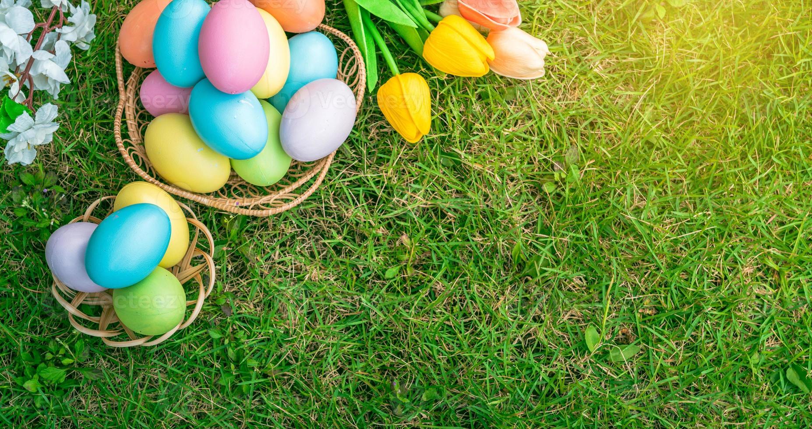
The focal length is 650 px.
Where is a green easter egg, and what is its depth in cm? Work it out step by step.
Position in the image: (267, 157)
Endpoints: (257, 185), (275, 109)
Apparent span = √((275 - 257)² + (185 - 109)²) = 78 px
Actual span ≈ 4.9 cm
Distance from the camera = focal length · actual span / apparent span = 650 · 4.9 / 78 = 40.8 cm
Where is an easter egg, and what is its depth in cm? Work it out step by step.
Position in the image: (273, 59)
Endpoints: (270, 96), (275, 19)
Apparent span = √((275 - 270)² + (96 - 19)²) = 77 px
Actual span ≈ 4.6 cm
Distance from the camera = focal length · actual span / apparent span = 650 · 4.6 / 77 = 38.8 cm
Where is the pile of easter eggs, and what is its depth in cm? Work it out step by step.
Position in the image: (128, 258)
Endpoints: (91, 222), (182, 319)
Apparent span = √((182 - 91)² + (319 - 222)²) = 133 px
Actual span ≈ 7.8 cm
Distance from the camera = focal length · actual span / apparent span = 650 · 7.8 / 133 = 38.1 cm
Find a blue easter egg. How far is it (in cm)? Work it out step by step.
Position in the image: (128, 246)
Endpoints: (93, 280), (163, 211)
Apparent span = √((163 - 93)² + (280 - 211)²) = 98 px
Actual span ≈ 5.6 cm
Distance from the camera = focal length · actual span / apparent span = 650 · 5.6 / 98 = 37.1 cm
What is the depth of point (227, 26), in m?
0.36
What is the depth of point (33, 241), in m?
0.44
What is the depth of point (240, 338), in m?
0.44
